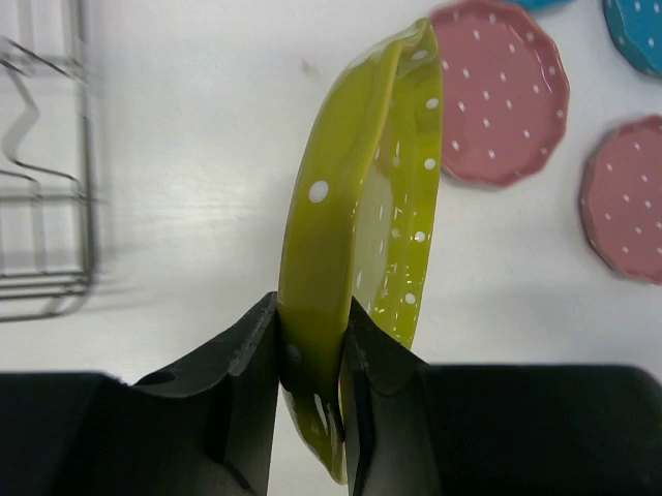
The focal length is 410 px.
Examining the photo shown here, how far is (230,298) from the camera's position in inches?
14.70

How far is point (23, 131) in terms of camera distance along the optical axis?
1.087 ft

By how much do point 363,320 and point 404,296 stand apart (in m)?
0.148

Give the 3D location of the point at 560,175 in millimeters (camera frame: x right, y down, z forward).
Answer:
(263, -90, 452)

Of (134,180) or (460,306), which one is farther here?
(460,306)

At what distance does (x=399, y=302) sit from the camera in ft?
0.829

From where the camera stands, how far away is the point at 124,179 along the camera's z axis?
35.1cm

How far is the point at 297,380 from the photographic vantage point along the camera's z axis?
0.394 feet

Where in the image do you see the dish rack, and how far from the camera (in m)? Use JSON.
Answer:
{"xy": [42, 207], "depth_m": 0.336}

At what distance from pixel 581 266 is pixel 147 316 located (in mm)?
467

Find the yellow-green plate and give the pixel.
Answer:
(362,207)

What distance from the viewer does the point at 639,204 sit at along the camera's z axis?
468 mm

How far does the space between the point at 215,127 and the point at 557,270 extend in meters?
0.395

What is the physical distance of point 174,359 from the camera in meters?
0.364

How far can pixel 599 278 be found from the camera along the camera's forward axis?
467 millimetres

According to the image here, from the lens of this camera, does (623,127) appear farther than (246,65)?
Yes

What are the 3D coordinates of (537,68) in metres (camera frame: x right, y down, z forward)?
(0.228, -0.202, 0.434)

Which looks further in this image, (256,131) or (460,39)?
(460,39)

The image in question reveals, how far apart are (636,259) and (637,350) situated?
0.365ft
